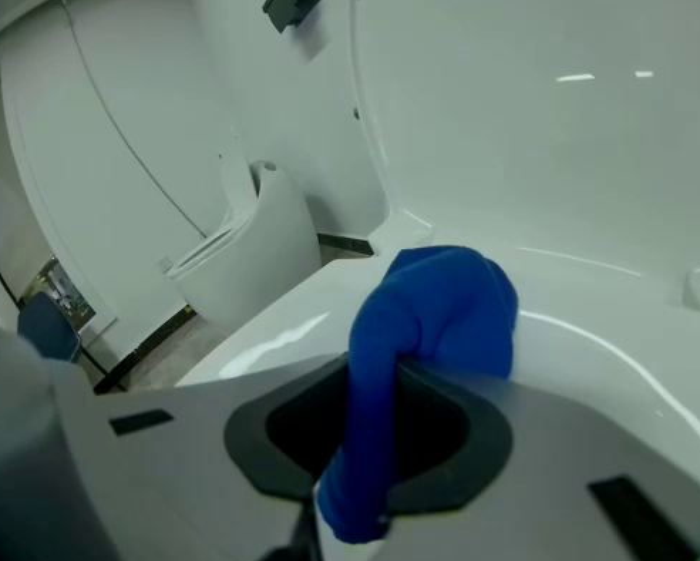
the point at x=436, y=369/the point at x=275, y=165 farther from lens: the point at x=275, y=165
d(the point at x=436, y=369, the point at x=285, y=121): 44.7 inches
the point at x=208, y=198 camera distance: 49.6 inches
the point at x=219, y=210 range from camera: 52.2 inches
estimated depth of the point at x=249, y=348: 7.0 inches
the point at x=249, y=348 distance from the point at x=275, y=165: 33.0 inches
